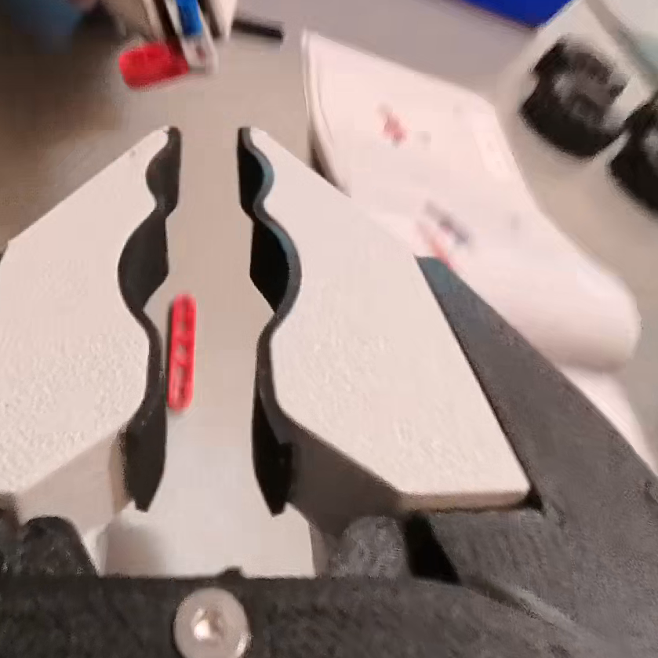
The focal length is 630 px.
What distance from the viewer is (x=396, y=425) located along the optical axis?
7.7cm

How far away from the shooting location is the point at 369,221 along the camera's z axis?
10.4 centimetres

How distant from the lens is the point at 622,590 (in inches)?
2.70

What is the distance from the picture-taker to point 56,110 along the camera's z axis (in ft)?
0.723

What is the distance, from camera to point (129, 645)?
0.053m

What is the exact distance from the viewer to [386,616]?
0.059 meters

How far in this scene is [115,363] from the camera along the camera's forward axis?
0.249 feet

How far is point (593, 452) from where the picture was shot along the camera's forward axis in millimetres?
78
